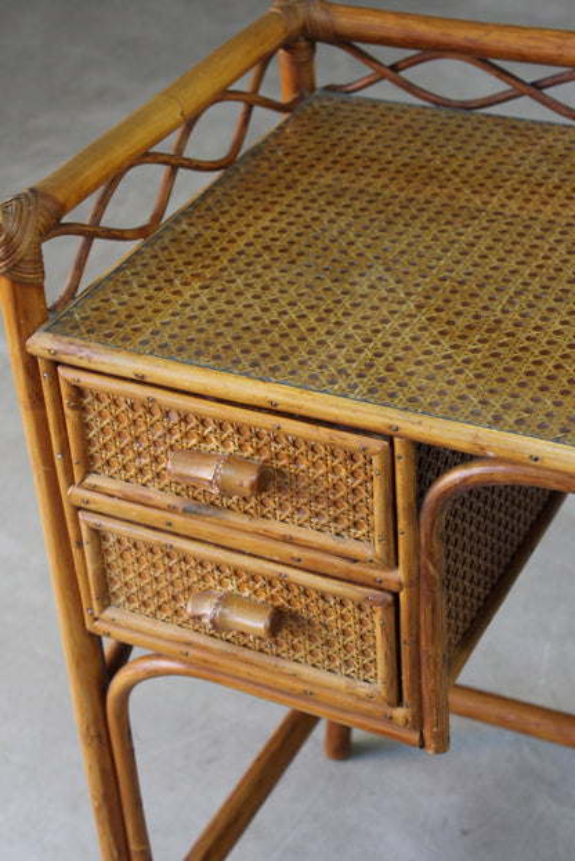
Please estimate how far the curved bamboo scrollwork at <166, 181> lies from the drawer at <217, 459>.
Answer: 0.36 m
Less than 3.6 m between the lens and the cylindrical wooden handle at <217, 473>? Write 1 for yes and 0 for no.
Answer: 1
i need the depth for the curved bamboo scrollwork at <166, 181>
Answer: 1.88 m
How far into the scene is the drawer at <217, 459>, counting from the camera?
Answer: 1.65 m
